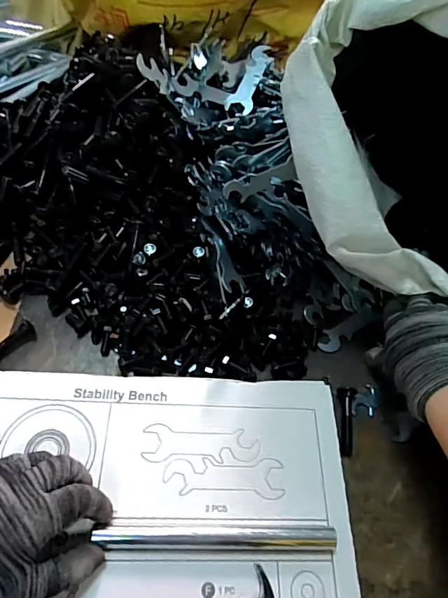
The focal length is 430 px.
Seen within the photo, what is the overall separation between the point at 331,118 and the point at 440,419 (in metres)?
0.247

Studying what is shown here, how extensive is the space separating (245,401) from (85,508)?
6.05 inches

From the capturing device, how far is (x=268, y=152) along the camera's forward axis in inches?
17.30

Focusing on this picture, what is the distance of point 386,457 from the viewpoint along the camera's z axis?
1.253ft

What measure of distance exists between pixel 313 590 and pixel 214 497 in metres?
0.093

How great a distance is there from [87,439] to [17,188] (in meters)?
0.263

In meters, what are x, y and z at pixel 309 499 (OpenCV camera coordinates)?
(0.067, 0.158, 0.336)

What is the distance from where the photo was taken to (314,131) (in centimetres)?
35.6

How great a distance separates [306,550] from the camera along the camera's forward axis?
318mm

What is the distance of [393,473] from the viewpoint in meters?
0.377

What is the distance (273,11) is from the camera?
0.527 meters

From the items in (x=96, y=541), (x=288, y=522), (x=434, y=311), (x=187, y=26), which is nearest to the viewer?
(x=96, y=541)

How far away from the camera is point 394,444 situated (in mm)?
388

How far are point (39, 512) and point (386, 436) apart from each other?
292mm

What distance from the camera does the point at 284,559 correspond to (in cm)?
31.4

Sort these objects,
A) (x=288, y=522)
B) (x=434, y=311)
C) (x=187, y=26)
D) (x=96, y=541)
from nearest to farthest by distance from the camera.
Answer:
(x=96, y=541) < (x=288, y=522) < (x=434, y=311) < (x=187, y=26)

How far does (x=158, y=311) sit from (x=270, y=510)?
0.632 feet

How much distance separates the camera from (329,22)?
34.5 cm

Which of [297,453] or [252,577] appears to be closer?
[252,577]

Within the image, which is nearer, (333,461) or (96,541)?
(96,541)

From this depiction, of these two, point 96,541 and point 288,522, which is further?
point 288,522

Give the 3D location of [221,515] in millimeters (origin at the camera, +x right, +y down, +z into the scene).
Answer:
(-2, 164, 325)

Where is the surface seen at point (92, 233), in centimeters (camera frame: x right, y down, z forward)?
(-13.2, -6.6, 43.2)
